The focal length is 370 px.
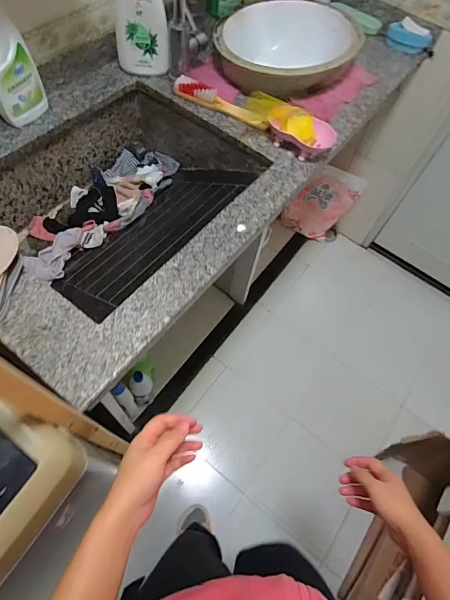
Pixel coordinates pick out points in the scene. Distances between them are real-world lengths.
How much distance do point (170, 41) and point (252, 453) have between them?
119.4 cm

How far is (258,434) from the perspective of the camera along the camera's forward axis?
1.28 m

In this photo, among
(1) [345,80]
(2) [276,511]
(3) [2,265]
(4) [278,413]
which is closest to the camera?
(3) [2,265]

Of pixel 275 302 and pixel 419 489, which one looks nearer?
pixel 419 489

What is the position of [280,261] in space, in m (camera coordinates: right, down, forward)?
(0.231, -0.160, 1.545)

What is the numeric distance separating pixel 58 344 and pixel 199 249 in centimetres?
27.6

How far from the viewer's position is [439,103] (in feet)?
3.77

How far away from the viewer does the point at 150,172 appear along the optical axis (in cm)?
95.5

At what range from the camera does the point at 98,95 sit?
2.734 ft

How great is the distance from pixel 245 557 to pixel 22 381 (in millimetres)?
646

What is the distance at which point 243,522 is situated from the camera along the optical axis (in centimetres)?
116.8

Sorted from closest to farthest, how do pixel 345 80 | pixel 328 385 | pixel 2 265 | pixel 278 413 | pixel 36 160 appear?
pixel 2 265
pixel 36 160
pixel 345 80
pixel 278 413
pixel 328 385

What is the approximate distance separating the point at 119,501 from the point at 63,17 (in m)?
0.89

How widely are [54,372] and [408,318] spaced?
1441mm

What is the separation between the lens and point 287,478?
1.23 metres

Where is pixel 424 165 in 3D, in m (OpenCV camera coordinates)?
(0.705, -0.475, 1.306)

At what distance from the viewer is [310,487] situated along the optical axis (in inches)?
47.95

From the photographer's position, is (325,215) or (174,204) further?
(325,215)

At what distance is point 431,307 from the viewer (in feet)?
5.12

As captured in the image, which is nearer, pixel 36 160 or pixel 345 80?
pixel 36 160

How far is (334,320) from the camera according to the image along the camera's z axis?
5.073 ft

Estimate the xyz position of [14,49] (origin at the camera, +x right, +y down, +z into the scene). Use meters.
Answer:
(-0.380, -0.452, 0.666)

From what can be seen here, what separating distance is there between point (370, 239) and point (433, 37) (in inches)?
30.59
